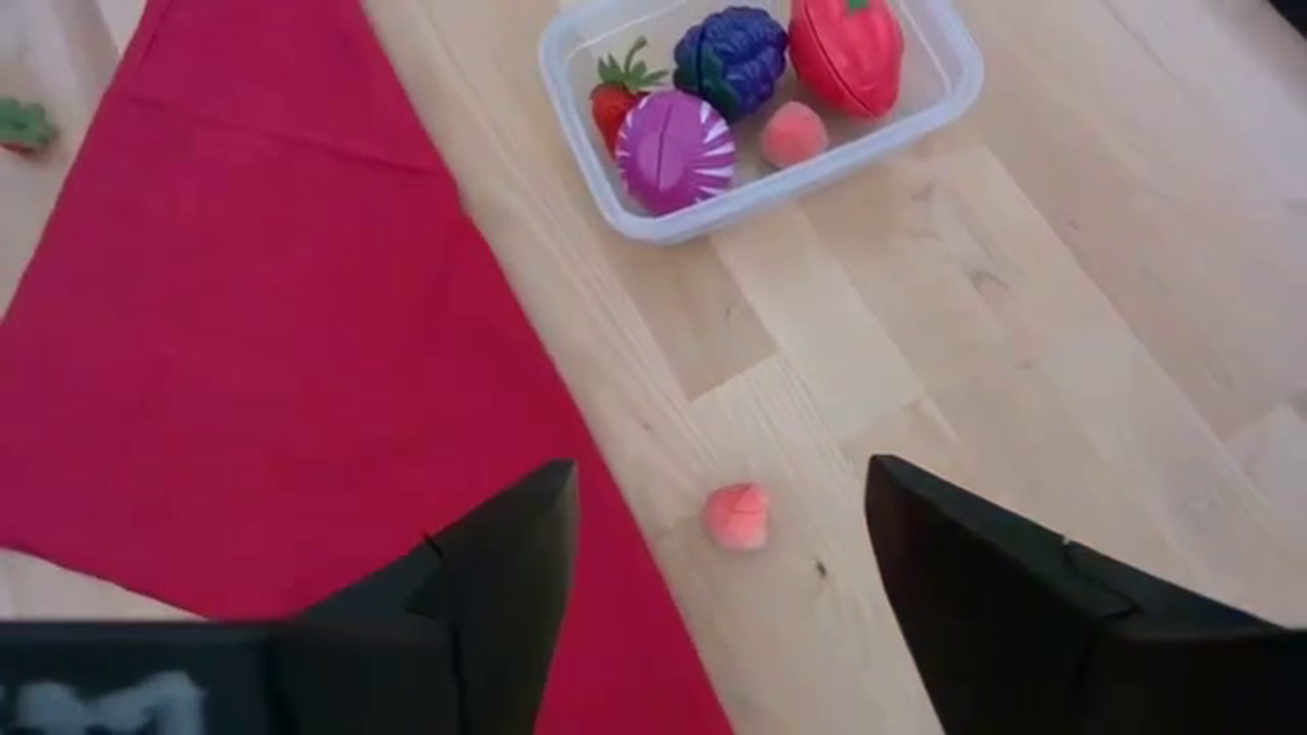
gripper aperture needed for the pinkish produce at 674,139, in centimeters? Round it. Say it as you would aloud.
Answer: Five centimetres
